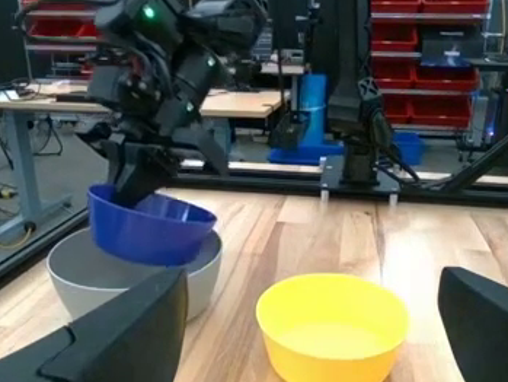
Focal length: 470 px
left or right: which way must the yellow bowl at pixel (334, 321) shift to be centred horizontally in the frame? left
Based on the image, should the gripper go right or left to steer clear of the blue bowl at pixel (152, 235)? right
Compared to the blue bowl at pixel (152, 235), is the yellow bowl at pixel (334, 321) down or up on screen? down
